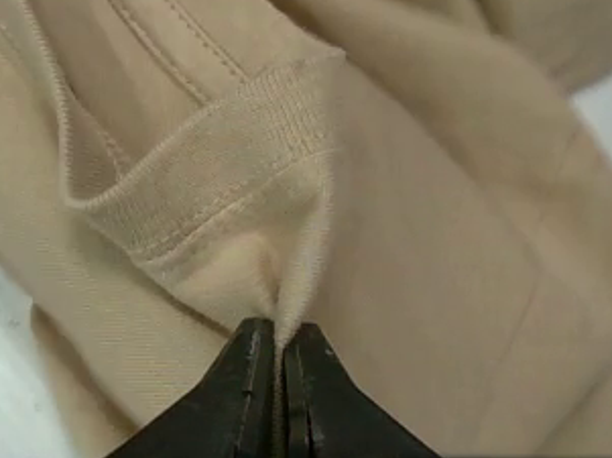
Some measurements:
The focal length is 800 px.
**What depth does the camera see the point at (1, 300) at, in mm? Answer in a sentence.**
From where the picture was taken, the point at (1, 300) is about 230 mm away.

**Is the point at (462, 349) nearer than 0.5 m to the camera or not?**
Yes.

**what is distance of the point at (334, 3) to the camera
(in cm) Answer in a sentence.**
Seen from the camera, the point at (334, 3) lies at a depth of 21.8 cm.

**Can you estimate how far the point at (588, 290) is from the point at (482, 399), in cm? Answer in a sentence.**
In the real scene, the point at (482, 399) and the point at (588, 290) are separated by 4.7 cm, point to point.

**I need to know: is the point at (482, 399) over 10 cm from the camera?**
Yes.

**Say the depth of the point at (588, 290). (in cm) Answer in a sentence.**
From where the picture was taken, the point at (588, 290) is about 22.8 cm away.

